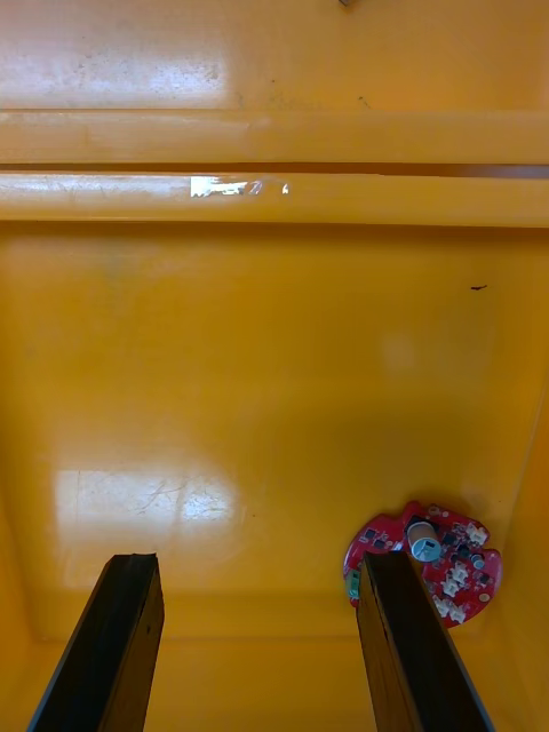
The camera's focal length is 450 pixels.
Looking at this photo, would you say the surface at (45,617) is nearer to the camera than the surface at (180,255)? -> No
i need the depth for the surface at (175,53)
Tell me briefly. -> 18.5 centimeters, roughly.
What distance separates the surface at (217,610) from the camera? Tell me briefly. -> Around 28.8 centimeters.
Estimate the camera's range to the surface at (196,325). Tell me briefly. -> The surface at (196,325) sits about 22.4 centimeters away.
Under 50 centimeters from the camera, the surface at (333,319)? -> Yes
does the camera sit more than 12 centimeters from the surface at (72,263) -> Yes
